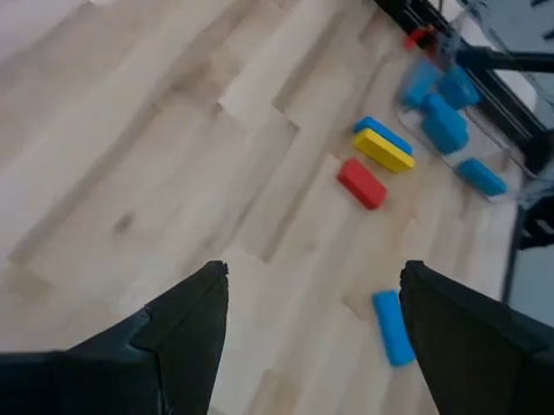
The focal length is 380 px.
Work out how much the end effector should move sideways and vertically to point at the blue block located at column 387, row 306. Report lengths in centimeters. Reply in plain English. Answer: Adjust 10.2 cm right and 17.6 cm down.
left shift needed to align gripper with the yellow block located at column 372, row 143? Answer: No.
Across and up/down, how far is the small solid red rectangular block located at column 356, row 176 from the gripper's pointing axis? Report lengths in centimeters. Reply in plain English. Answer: You'd move 7.3 cm right and 5.3 cm down.
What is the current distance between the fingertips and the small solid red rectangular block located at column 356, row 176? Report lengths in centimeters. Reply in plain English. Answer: Close to 32.9 cm.
